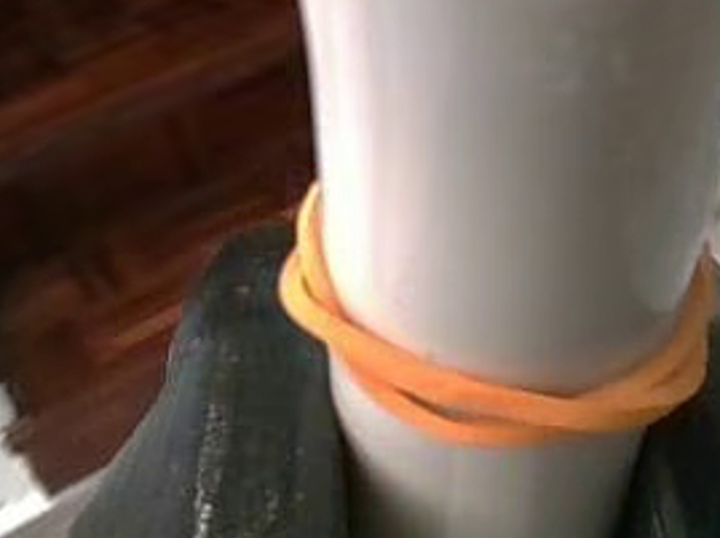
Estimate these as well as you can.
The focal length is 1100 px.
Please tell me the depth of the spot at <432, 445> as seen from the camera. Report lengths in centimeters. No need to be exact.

about 7 cm

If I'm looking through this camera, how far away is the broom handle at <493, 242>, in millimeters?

about 57 mm

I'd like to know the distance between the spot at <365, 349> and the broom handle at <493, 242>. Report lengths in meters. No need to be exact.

about 0.01 m

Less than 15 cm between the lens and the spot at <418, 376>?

yes

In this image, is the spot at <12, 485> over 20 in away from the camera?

yes

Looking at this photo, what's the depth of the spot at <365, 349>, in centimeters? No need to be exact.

about 6 cm

